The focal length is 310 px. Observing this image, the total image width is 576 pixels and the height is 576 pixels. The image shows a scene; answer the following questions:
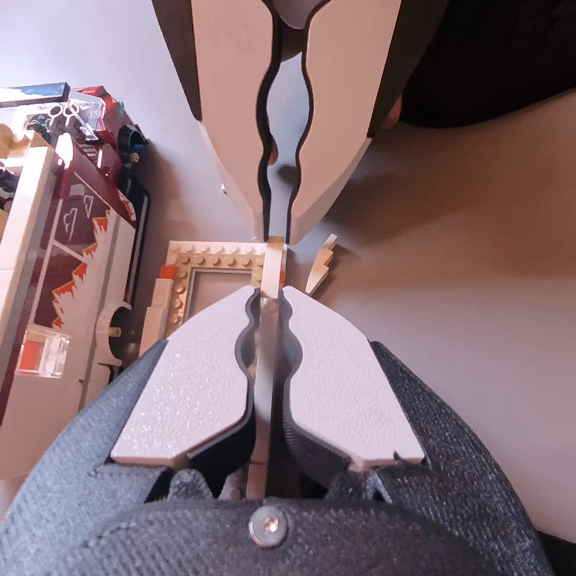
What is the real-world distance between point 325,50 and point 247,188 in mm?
52

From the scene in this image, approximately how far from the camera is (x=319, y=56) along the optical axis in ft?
0.36

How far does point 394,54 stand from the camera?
0.11 metres

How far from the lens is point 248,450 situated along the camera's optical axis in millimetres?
74

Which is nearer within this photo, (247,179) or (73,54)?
(247,179)

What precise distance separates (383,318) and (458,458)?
0.297 ft

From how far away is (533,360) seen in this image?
0.14 meters

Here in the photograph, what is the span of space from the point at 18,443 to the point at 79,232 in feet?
0.26

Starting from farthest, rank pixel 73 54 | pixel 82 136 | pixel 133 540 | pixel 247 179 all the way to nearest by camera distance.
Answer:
pixel 73 54 → pixel 82 136 → pixel 247 179 → pixel 133 540

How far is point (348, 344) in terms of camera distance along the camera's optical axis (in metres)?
0.10

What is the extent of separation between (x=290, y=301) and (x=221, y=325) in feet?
0.09

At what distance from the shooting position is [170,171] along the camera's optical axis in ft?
0.63

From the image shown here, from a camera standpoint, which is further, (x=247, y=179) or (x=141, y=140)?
(x=141, y=140)

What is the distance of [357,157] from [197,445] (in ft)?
0.37

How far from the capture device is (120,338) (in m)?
0.16

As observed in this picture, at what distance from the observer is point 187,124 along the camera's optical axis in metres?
0.20

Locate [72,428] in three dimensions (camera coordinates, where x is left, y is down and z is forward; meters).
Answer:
(0.048, 0.031, 0.064)

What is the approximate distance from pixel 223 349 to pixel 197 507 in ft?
0.15

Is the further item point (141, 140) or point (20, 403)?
point (141, 140)

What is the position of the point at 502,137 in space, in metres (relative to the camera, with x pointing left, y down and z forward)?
(-0.113, -0.079, 0.181)

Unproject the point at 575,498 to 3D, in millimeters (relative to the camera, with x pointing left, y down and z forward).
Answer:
(-109, 82, 121)

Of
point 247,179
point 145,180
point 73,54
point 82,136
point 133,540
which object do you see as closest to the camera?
point 133,540

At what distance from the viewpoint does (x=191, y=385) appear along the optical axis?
7.7 centimetres
